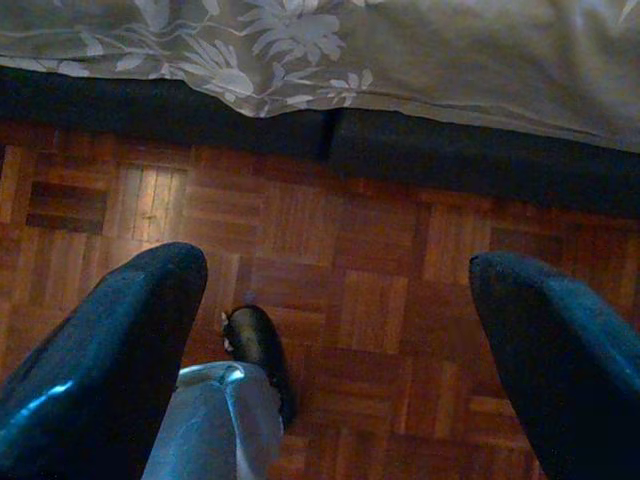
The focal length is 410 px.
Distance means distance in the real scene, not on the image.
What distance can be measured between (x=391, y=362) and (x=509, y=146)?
0.399 meters

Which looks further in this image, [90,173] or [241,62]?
[90,173]

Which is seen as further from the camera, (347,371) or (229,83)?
(347,371)

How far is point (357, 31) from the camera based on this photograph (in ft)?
1.065

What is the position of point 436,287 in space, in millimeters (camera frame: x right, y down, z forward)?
(199, 81, 676)

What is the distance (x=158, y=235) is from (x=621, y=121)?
2.106 ft

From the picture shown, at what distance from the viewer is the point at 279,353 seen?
65.8 cm

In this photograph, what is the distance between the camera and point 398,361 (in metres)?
0.673

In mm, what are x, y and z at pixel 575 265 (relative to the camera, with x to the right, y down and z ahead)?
(446, 45, 690)

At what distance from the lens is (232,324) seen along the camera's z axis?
65.8cm

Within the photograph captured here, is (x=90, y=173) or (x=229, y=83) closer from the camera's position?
(x=229, y=83)

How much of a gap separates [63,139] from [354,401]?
659mm

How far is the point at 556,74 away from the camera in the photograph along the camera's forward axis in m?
0.348

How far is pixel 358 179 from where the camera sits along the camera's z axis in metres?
0.674

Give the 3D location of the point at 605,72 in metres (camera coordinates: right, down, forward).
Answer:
(0.247, -0.145, 0.341)

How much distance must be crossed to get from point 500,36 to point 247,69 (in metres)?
0.223

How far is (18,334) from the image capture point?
2.176 ft

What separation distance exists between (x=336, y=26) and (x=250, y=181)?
385 millimetres

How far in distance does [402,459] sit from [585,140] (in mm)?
558

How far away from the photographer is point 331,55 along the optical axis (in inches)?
14.10

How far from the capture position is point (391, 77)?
0.373m
